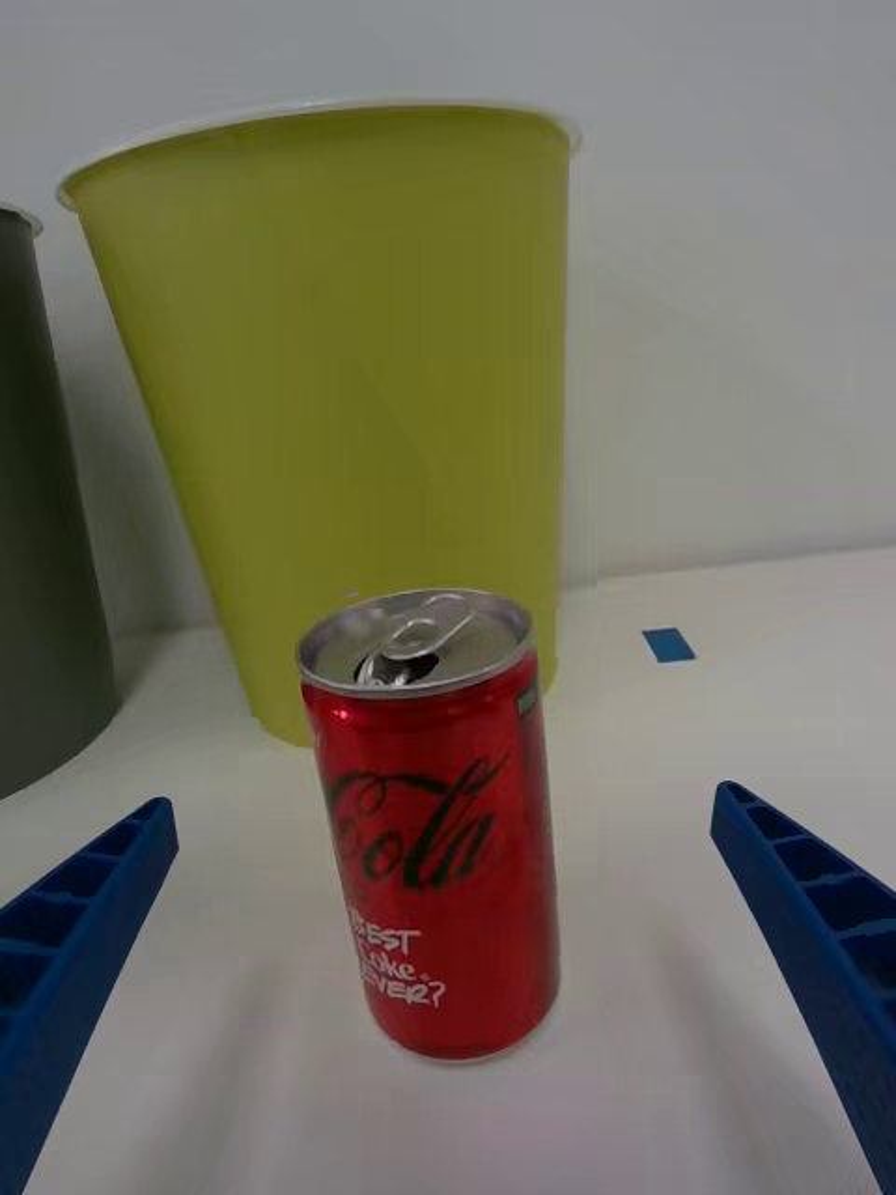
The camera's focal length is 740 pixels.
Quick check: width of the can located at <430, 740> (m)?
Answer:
About 0.048 m
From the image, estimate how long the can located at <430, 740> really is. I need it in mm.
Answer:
About 110 mm
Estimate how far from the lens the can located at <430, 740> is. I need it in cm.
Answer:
About 13.9 cm
